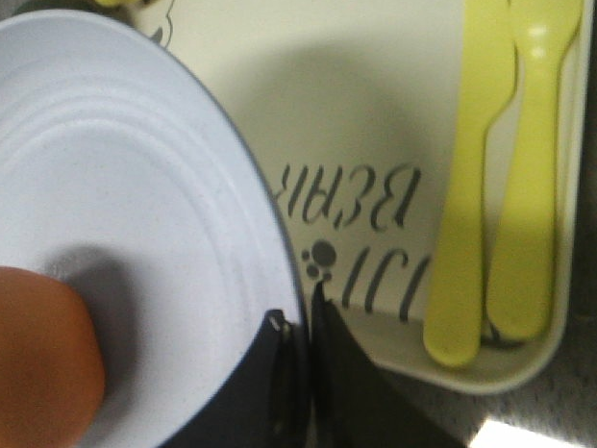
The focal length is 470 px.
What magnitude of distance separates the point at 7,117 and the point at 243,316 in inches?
4.95

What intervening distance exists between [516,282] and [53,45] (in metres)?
0.185

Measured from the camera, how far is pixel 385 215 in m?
0.222

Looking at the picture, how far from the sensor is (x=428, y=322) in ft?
0.652

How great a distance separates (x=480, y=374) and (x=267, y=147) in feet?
0.520

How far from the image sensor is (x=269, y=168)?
26.7 cm

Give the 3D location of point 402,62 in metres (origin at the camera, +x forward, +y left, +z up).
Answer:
(0.229, -0.050, 0.078)

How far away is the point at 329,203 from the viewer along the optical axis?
0.241 metres

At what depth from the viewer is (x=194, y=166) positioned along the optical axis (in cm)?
14.7

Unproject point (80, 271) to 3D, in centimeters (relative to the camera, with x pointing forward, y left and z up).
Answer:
(17.8, 8.2, -1.8)

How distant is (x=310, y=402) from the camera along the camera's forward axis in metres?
0.102

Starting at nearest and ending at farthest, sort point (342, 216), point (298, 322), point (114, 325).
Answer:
point (298, 322), point (114, 325), point (342, 216)

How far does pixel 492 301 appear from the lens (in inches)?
7.31

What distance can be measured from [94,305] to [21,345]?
3.6 cm

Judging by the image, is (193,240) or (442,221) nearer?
(193,240)

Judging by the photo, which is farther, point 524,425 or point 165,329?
point 524,425

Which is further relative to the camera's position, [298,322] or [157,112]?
[157,112]

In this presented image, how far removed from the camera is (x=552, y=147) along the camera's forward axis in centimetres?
18.2

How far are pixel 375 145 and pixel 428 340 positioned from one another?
94 mm

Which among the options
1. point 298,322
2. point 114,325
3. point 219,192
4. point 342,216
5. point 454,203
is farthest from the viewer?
point 342,216

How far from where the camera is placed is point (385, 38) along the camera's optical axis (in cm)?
23.6

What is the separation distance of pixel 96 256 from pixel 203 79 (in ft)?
0.566

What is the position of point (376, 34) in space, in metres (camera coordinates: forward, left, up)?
(0.240, -0.039, 0.096)
